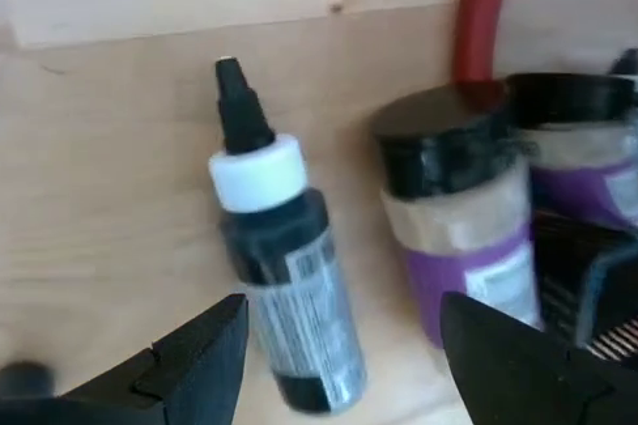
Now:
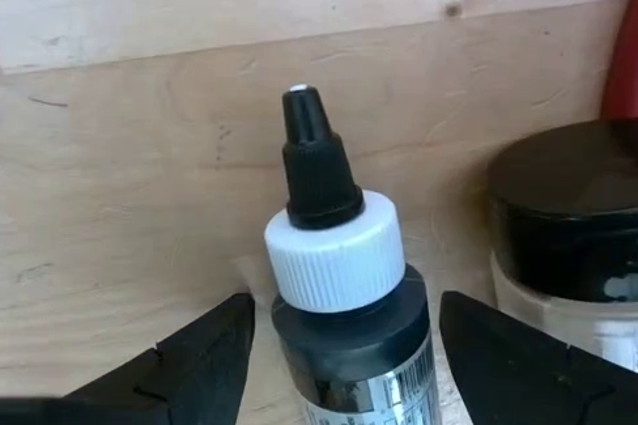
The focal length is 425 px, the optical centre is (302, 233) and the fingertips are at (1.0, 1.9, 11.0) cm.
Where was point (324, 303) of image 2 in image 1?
[251, 205]
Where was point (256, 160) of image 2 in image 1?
[198, 114]
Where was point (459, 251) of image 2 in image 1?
[355, 187]
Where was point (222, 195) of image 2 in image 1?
[175, 140]
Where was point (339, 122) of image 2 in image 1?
[258, 87]
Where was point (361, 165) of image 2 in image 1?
[275, 120]
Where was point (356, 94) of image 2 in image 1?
[271, 68]
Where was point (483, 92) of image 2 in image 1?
[363, 66]
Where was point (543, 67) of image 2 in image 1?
[405, 49]
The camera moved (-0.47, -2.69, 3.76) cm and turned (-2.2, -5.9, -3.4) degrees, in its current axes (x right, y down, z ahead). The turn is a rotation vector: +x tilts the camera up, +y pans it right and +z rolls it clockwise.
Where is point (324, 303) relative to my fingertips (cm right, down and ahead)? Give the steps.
Match in image 1: (251, 205)
Lens distortion: small
Without the rotation = (251, 205) rotated by (2.2, 5.9, 3.4) degrees = (297, 187)
Disparity in y = 187 − 303 = -116 px
Pixels from centre = 187 − 233 = -46 px
Depth = (focal length × move down − pixels from centre × move ahead) ÷ disparity = (425 × (-2.69) − (-46) × 3.76) ÷ (-116) = (-1143.25 − (-172.96)) ÷ (-116) = -970.29 ÷ (-116) = 8.4 cm
Right of the camera = (x − centre x) × depth ÷ focal length = (324 − 302) × 8.4 ÷ 425 = 0.4 cm
Down from the camera = (y − centre y) × depth ÷ focal length = (303 − 233) × 8.4 ÷ 425 = 1.4 cm
From the fingertips = (right, down, depth) − fingertips = (0.4, 1.4, 8.4) − (1.0, 1.9, 11.0) = (-0.6, -0.5, -2.6) cm
Is that point where the fingertips would close? maybe
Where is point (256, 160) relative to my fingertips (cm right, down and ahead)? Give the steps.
Match in image 1: (198, 114)
Lens distortion: small
Without the rotation = (198, 114) rotated by (2.2, 5.9, 3.4) degrees = (250, 94)
Disparity in y = 94 − 160 = -66 px
Pixels from centre = 94 − 233 = -139 px
Depth = (focal length × move down − pixels from centre × move ahead) ÷ disparity = (425 × (-2.69) − (-139) × 3.76) ÷ (-66) = (-1143.25 − (-522.64)) ÷ (-66) = -620.61 ÷ (-66) = 9.4 cm
Right of the camera = (x − centre x) × depth ÷ focal length = (256 − 302) × 9.4 ÷ 425 = -1.0 cm
Down from the camera = (y − centre y) × depth ÷ focal length = (160 − 233) × 9.4 ÷ 425 = -1.6 cm
From the fingertips = (right, down, depth) − fingertips = (-1.0, -1.6, 9.4) − (1.0, 1.9, 11.0) = (-2.0, -3.5, -1.6) cm
Is that point where the fingertips would close? no
